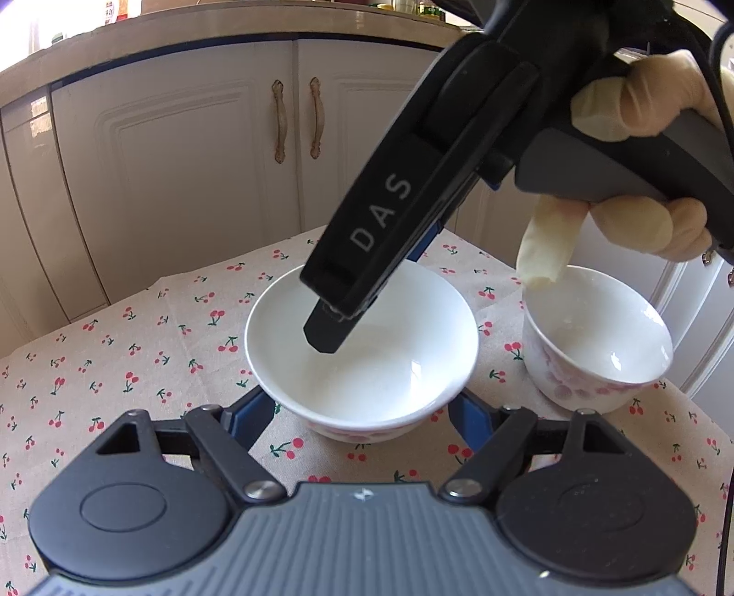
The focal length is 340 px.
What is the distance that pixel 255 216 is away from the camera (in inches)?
21.55

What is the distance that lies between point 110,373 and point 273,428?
13.5 centimetres

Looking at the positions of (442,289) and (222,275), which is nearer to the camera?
(442,289)

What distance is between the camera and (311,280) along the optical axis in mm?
80

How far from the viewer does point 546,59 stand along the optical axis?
0.174 feet

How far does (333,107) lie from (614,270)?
0.578 m

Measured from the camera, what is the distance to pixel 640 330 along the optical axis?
17.1cm

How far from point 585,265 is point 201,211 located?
687 millimetres

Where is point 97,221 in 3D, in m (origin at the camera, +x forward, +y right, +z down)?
(0.374, -0.389, -0.127)

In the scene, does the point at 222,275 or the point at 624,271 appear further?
the point at 624,271

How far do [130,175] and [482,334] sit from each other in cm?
48.7

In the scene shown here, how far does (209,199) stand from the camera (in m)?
0.479

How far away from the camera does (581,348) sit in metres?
0.212

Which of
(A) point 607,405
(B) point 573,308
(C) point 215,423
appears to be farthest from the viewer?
(B) point 573,308

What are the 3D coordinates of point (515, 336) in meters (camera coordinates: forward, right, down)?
(0.223, 0.107, 0.020)

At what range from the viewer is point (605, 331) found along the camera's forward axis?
19.8 centimetres

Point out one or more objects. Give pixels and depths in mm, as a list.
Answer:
- white bowl (367, 367): 179 mm
- cherry-print tablecloth (115, 367): 196 mm

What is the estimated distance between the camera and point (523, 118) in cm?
6.6
